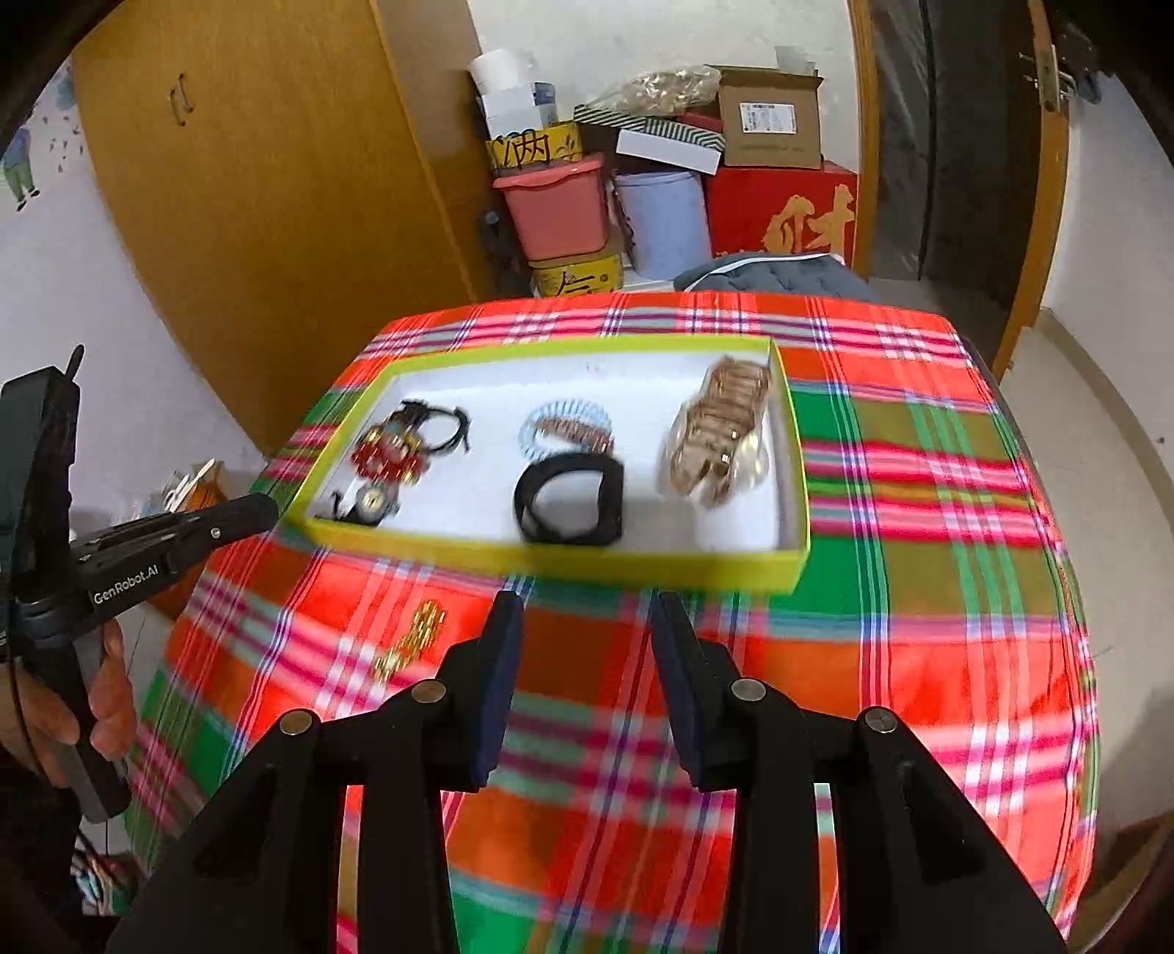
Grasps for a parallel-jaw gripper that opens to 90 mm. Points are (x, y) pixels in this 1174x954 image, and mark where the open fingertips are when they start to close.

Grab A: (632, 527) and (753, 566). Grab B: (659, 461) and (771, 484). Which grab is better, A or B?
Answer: B

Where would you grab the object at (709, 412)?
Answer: [[663, 438], [781, 459]]

